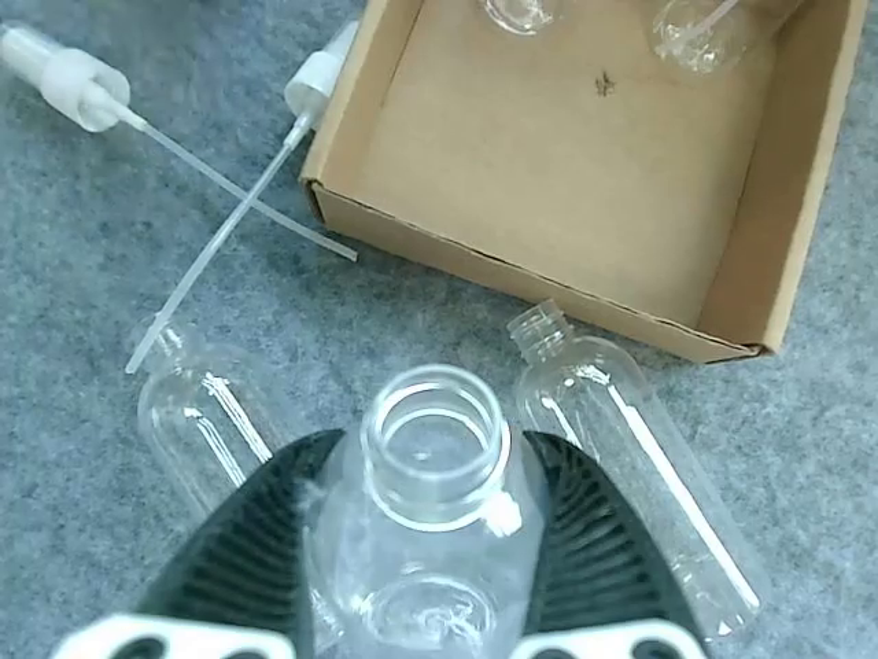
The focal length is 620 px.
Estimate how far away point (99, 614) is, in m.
0.20
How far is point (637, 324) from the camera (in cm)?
20.0
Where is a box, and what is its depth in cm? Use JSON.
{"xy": [550, 179], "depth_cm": 23.4}
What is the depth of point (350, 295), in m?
0.22
